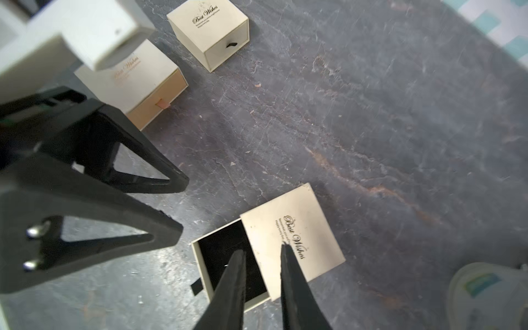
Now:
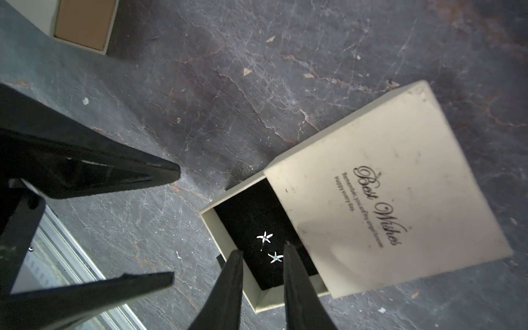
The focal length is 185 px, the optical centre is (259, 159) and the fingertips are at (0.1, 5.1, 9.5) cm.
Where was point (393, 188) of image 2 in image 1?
[300, 227]
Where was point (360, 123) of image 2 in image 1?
[286, 195]
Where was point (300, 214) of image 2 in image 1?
[257, 241]
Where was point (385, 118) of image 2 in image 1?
[296, 195]
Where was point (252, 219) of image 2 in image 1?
[224, 251]
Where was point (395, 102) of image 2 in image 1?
[299, 189]
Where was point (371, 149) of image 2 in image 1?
[291, 207]
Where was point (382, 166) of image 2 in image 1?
[295, 216]
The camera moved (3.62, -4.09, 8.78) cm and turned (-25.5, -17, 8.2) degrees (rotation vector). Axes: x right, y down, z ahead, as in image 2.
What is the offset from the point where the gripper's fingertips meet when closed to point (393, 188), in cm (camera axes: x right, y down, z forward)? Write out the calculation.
Match in image 1: (300, 227)
Lens distortion: small, but non-square pixels can throw off triangulation
Depth ≈ 8.5 cm
Right of the camera = (x - centre x) · depth / focal length = (393 - 259) · 8.5 / 185 = 6.2 cm
Down from the camera = (y - centre y) · depth / focal length = (188 - 159) · 8.5 / 185 = 1.3 cm
From the fingertips = (right, down, depth) - fingertips = (6.2, 1.3, 8.5) - (0.1, 5.1, 9.5) = (6.1, -3.8, -1.0) cm
Between the fingers? no
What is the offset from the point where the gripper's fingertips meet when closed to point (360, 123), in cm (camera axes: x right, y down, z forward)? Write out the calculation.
Match in image 1: (286, 195)
Lens distortion: small, but non-square pixels can throw off triangulation
Depth ≈ 8.3 cm
Right of the camera = (x - centre x) · depth / focal length = (360 - 259) · 8.3 / 185 = 4.5 cm
Down from the camera = (y - centre y) · depth / focal length = (123 - 159) · 8.3 / 185 = -1.6 cm
From the fingertips = (right, down, depth) - fingertips = (4.5, -1.6, 8.3) - (0.1, 5.1, 9.5) = (4.4, -6.7, -1.2) cm
Between the fingers? no
